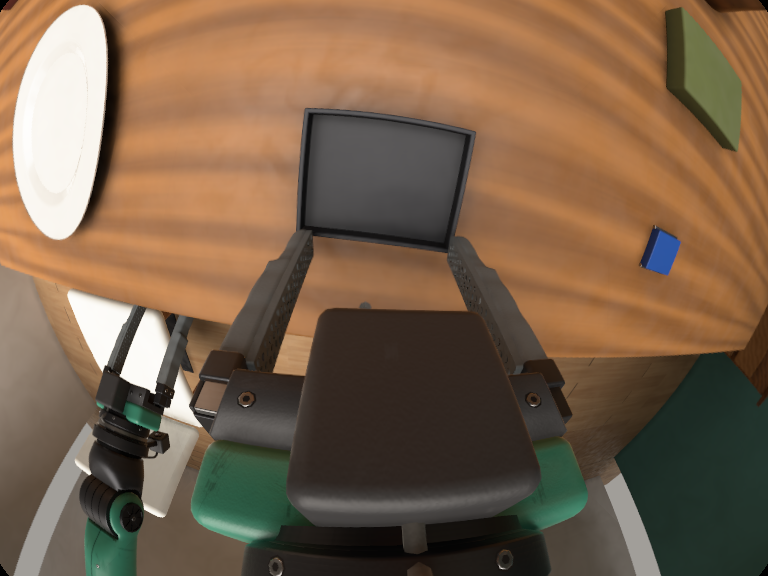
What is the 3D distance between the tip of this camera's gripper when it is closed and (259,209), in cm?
9.2

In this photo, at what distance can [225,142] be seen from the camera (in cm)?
15.7

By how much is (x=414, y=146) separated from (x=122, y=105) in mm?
247

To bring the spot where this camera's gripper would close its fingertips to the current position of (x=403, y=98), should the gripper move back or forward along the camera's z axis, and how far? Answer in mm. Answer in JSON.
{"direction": "back", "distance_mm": 18}

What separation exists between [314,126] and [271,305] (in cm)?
11.0

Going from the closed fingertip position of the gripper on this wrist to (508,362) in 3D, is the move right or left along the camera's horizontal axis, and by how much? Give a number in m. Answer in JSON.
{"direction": "right", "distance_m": 0.043}

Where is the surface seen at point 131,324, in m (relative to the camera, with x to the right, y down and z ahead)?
(-0.319, 0.046, 0.259)

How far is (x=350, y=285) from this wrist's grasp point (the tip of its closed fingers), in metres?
0.056

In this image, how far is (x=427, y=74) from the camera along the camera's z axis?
140 millimetres

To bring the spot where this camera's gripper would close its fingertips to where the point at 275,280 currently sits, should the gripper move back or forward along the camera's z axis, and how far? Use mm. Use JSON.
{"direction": "back", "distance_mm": 54}

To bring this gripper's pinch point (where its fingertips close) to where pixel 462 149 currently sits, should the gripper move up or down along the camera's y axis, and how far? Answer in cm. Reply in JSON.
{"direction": "up", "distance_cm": 5.7}

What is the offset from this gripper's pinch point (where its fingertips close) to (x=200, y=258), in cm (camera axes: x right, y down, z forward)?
(-14.9, 0.1, 3.2)

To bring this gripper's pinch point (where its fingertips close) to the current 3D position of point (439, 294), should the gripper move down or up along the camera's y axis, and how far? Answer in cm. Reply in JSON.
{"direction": "down", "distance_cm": 3.1}

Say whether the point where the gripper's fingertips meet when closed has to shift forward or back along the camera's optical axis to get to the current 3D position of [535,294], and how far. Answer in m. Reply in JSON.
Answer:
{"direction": "forward", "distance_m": 0.048}

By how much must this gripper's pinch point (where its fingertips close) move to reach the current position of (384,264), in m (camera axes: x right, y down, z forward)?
(0.002, 0.009, 0.036)

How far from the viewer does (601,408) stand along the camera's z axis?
1.560 meters

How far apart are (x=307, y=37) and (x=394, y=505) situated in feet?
0.699

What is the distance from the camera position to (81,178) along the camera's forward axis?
0.139 metres

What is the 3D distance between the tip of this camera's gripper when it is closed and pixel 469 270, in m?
0.058

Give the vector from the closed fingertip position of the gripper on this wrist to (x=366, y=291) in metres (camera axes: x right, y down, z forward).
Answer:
(-0.012, 0.028, 0.047)
